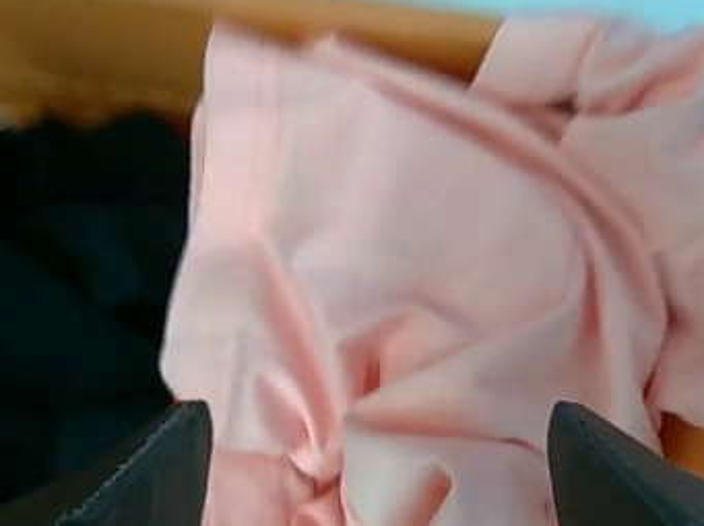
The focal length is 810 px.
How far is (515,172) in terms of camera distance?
250 millimetres

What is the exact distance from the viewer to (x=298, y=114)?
0.263 metres

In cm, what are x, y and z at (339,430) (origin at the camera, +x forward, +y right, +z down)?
(26.0, -0.4, 5.4)

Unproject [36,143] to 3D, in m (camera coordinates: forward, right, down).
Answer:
(0.360, -0.137, -0.052)

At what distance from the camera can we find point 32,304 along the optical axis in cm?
30.7

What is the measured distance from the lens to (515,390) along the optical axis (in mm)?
235

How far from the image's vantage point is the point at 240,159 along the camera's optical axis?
0.274 metres

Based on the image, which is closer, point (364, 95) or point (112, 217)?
point (364, 95)

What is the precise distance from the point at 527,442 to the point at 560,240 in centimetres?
6.2

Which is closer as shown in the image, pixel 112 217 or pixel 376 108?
pixel 376 108

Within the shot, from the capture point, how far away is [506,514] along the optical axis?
0.230 meters

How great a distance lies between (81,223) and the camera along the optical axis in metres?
0.310

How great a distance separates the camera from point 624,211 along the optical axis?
247 millimetres

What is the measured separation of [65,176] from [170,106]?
0.177 ft

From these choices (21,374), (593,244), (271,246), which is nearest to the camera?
(593,244)

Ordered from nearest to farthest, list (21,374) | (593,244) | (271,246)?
(593,244) < (271,246) < (21,374)

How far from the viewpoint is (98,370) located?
312 mm

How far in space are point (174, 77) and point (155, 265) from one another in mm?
76

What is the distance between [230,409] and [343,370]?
0.044 metres

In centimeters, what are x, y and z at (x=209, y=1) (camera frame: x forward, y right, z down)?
(25.4, -4.3, -8.0)

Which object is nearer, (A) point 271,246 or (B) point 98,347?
(A) point 271,246

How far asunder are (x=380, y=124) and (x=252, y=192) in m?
0.049

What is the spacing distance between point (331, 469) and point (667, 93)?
15.8cm
